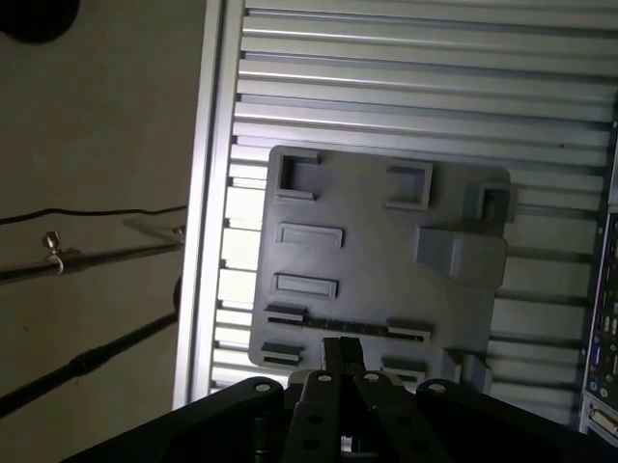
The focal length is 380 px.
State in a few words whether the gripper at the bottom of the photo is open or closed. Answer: It looks closed.
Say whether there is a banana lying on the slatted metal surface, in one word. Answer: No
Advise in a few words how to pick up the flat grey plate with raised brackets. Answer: Grip a raised bracket and lift gently.
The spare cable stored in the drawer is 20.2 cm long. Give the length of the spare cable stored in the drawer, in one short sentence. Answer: The spare cable is 20.2 cm long.
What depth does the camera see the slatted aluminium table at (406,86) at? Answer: approximately 34.6 cm
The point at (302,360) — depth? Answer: approximately 35.7 cm
